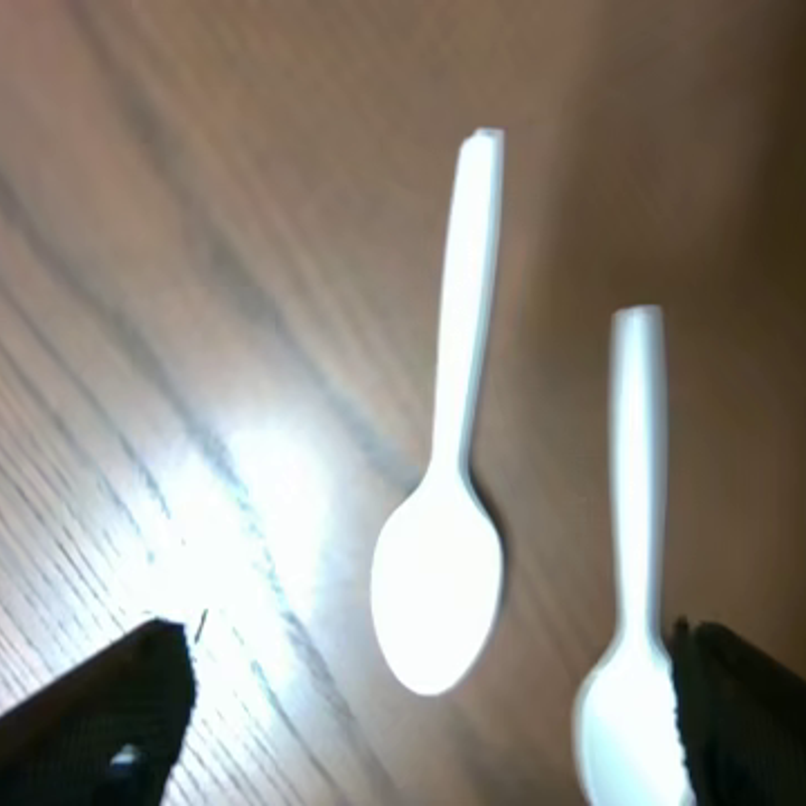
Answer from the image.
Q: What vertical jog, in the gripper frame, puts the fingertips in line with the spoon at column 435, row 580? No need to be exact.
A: Down by 0.08 m.
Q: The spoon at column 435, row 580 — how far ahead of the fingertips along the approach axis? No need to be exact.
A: Around 0.11 m.
